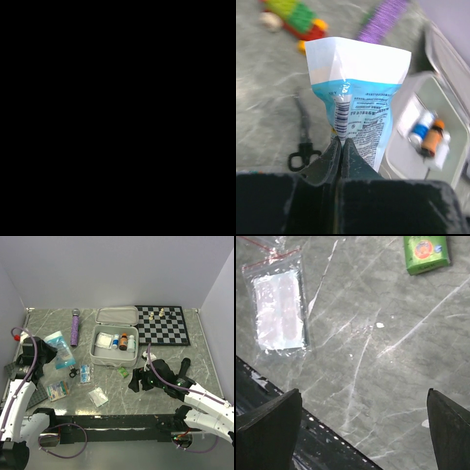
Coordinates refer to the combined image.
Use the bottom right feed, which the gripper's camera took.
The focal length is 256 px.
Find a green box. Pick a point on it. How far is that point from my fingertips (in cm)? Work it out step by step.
Where the fingertips would meet: pixel (363, 394), depth ≈ 14.9 cm
Green box: pixel (423, 238), depth ≈ 21.0 cm
Ahead = object depth - fingertip depth = 21.0 - 14.9 = 6.1 cm
Right of the fingertips ≈ 4.7 cm
Down from the fingertips ≈ -12.2 cm
Distance = √(ahead² + right² + down²) = √(6.1² + 4.7² + (-12.2)²) = 14.4 cm
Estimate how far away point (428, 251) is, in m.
0.210
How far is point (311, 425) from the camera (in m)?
0.306
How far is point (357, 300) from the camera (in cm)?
26.2
